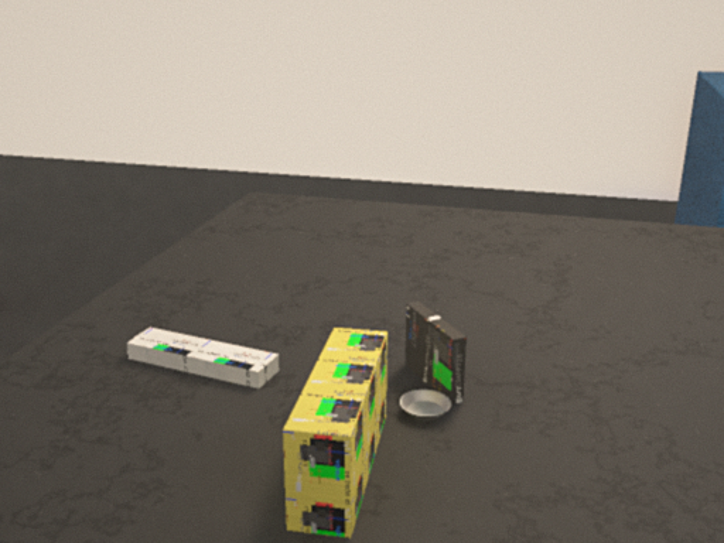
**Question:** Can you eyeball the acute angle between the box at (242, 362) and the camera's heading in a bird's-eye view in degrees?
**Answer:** 67

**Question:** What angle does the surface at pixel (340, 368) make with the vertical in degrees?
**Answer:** 90

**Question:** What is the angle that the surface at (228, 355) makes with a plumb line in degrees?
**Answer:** 90

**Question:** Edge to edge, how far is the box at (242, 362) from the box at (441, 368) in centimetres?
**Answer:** 17.6

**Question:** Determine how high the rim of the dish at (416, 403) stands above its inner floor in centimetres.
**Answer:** 1.1

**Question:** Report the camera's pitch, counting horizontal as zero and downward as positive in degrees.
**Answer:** 21

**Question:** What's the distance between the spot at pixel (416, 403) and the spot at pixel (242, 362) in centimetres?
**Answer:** 24.0

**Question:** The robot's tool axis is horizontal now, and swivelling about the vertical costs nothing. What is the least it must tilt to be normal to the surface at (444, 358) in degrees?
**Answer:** 0

